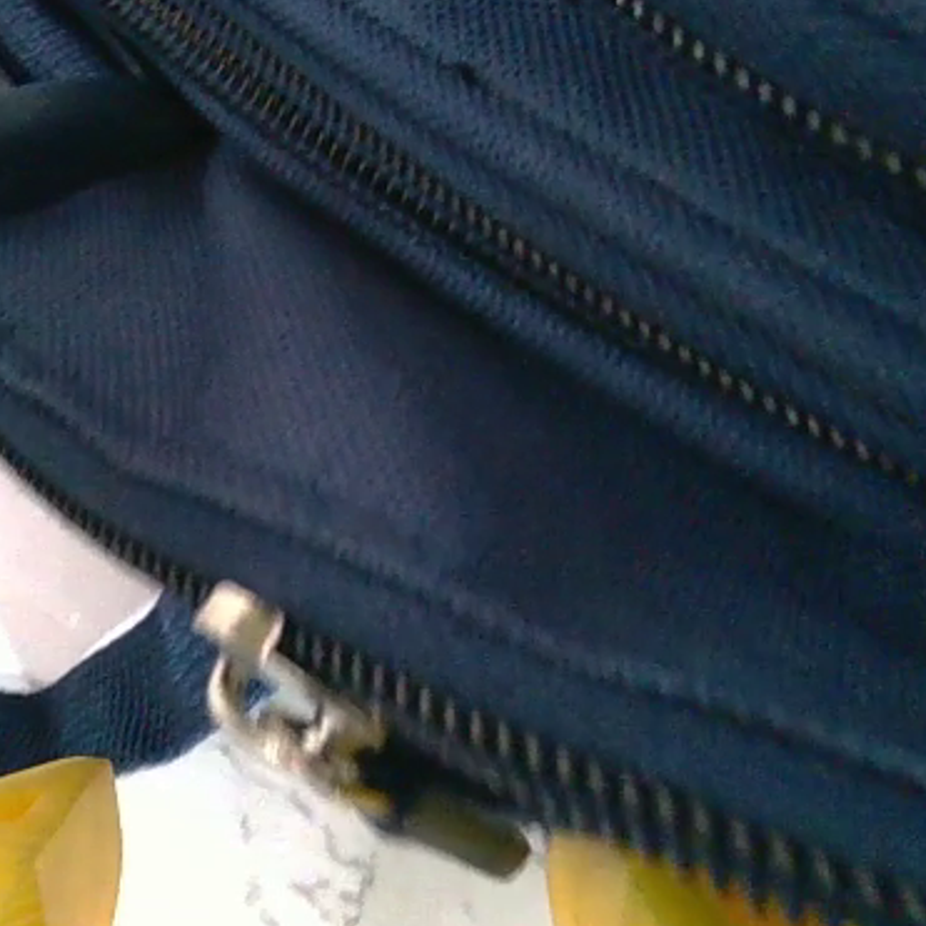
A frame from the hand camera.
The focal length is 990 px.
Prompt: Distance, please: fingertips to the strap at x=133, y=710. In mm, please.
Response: 48

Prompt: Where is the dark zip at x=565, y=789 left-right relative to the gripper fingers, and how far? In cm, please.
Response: right by 1.4

